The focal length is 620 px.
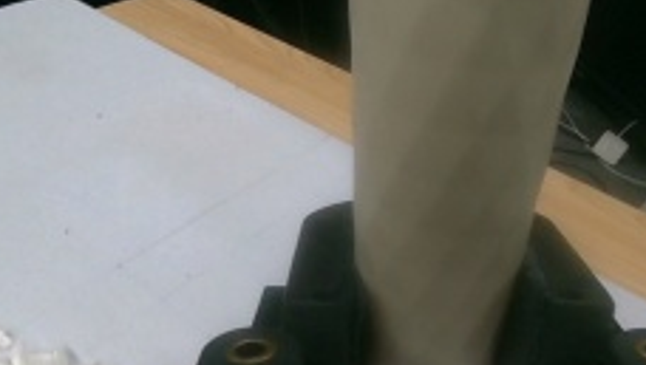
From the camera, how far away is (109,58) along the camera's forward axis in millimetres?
432

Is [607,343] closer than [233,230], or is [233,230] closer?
[607,343]

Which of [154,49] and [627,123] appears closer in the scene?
[154,49]

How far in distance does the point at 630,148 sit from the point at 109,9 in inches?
57.04

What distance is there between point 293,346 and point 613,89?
180.8 cm

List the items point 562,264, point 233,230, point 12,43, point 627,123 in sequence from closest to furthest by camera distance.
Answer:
1. point 562,264
2. point 233,230
3. point 12,43
4. point 627,123

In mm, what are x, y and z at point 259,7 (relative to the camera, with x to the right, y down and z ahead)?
(-131, -371, 1366)

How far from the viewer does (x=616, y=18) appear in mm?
1603

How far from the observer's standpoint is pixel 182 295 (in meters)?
0.271

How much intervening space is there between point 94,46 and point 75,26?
36 mm

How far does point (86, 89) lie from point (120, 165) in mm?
85

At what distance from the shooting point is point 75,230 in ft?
0.985

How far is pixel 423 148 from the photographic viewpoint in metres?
0.068

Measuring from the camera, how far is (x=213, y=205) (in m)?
0.320

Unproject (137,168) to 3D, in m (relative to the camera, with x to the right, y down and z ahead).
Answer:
(-0.098, -0.007, 0.341)

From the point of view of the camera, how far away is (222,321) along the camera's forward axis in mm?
261

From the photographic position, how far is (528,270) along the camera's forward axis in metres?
0.081

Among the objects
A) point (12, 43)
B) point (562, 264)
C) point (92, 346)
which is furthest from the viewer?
point (12, 43)

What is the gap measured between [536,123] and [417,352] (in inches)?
1.50

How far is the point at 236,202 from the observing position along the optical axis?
323 mm

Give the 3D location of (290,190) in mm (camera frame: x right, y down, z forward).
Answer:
(-16, 5, 333)

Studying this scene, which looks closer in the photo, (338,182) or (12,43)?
(338,182)

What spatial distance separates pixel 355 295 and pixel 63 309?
0.707 ft
